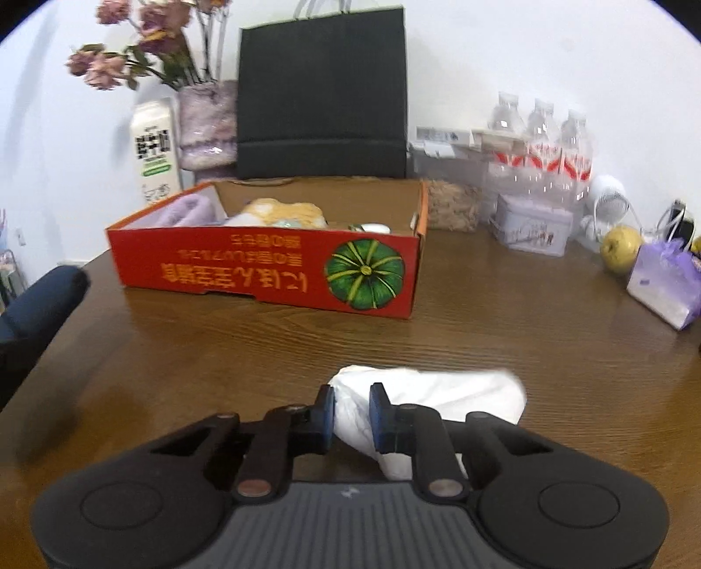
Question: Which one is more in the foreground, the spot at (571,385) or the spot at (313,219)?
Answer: The spot at (571,385).

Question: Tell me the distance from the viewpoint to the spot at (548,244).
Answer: 38.4 centimeters.

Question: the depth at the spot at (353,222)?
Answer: 44.7 centimeters.

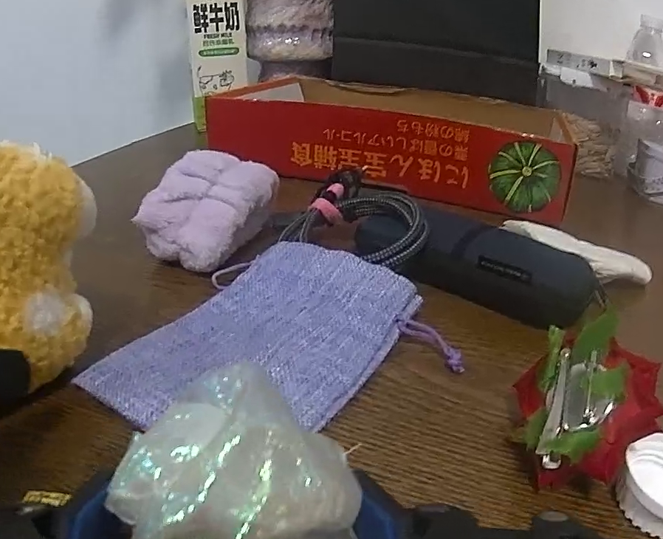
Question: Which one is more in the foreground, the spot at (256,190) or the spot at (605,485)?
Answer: The spot at (605,485).

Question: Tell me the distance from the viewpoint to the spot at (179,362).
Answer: 21.9 centimeters.

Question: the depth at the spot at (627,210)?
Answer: 50.8 centimeters.

